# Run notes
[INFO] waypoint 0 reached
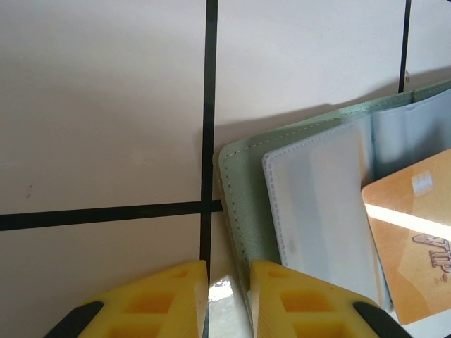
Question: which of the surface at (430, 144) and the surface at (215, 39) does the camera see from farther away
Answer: The surface at (430, 144).

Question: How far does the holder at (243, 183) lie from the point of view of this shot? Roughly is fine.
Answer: 9cm.

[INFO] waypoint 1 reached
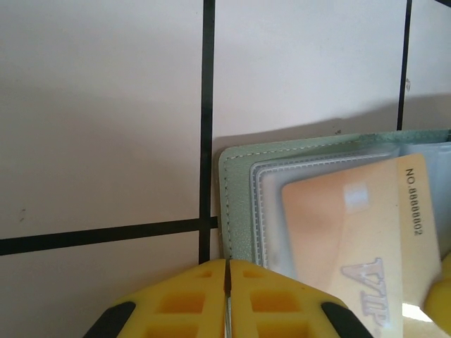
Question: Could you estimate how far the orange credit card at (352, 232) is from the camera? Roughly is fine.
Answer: 11cm.

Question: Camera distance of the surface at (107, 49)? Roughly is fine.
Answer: 7cm.

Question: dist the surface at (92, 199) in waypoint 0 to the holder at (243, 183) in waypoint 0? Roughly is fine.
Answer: 5cm.

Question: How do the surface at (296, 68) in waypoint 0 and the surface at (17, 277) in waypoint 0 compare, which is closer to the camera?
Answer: The surface at (17, 277) in waypoint 0.

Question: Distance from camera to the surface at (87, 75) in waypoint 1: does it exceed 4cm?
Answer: Yes.

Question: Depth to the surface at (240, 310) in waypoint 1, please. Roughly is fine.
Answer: 6cm.

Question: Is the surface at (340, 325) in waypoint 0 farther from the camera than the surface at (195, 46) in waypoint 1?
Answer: No.

